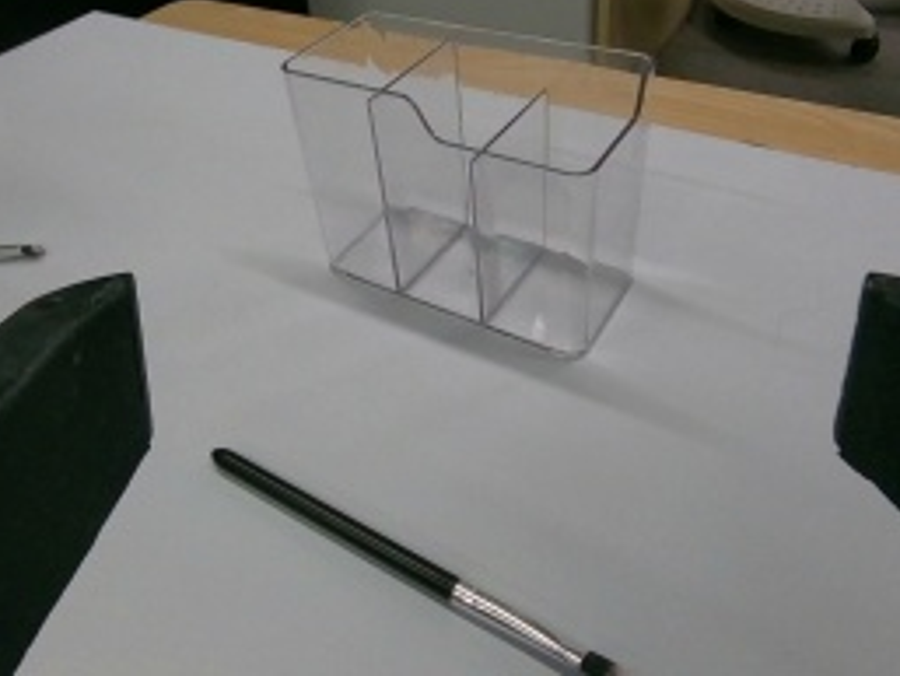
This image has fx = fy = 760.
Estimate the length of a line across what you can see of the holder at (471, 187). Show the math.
Real size ≈ 11.3 cm
Edges: (436, 307), (479, 30)
Size in the image = √((479 − 436)² + (307 − 30)²) = 280 px
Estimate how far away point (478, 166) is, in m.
0.26
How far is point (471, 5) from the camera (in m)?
1.62
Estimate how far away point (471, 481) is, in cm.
25.5
